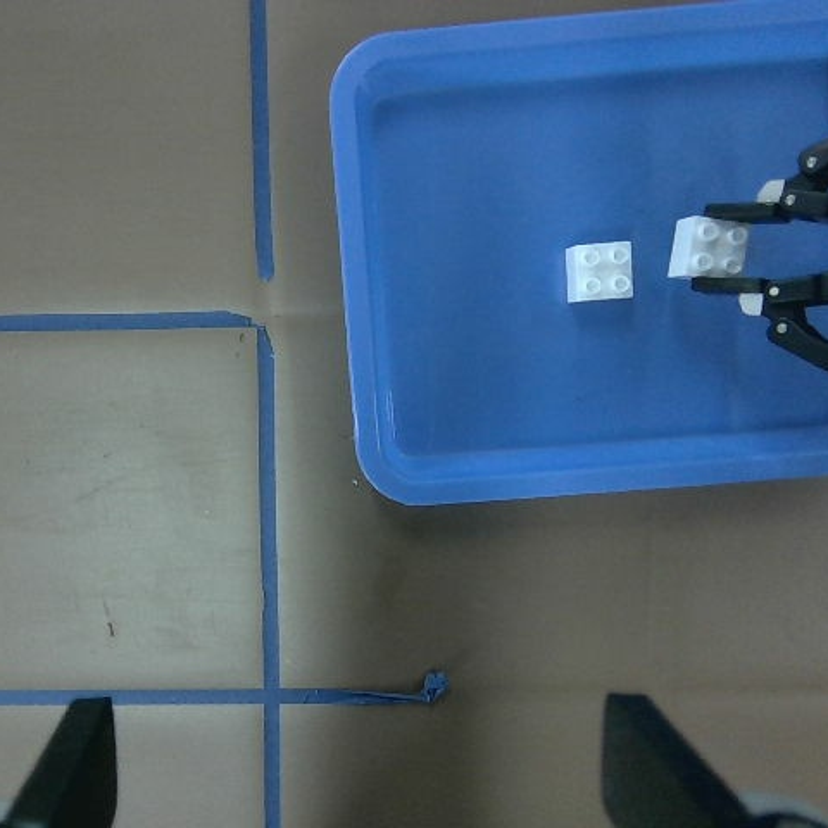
[request] What move do the gripper fingers need, in their own frame, to reach the white block seen at [597, 268]?
[reply] 6.2 inches right, 4.4 inches up, 12.1 inches forward
